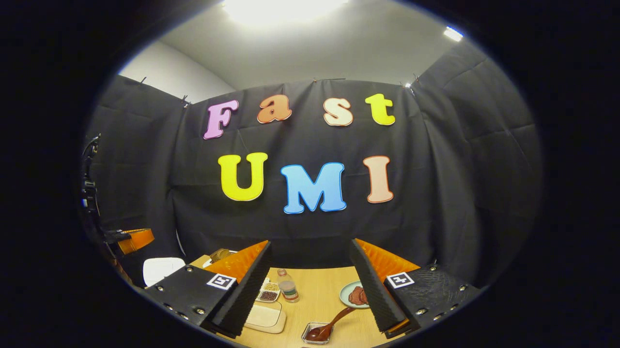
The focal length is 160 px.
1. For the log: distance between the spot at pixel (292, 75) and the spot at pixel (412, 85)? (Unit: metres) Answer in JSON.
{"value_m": 1.896}
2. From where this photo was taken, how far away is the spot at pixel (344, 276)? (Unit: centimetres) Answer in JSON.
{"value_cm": 55.5}
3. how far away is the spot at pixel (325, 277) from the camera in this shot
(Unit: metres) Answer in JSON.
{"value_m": 0.562}
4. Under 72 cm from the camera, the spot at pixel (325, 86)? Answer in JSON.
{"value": false}
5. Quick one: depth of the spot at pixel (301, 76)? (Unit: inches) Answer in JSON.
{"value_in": 80.2}
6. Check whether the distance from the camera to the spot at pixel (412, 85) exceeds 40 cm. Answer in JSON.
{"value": true}
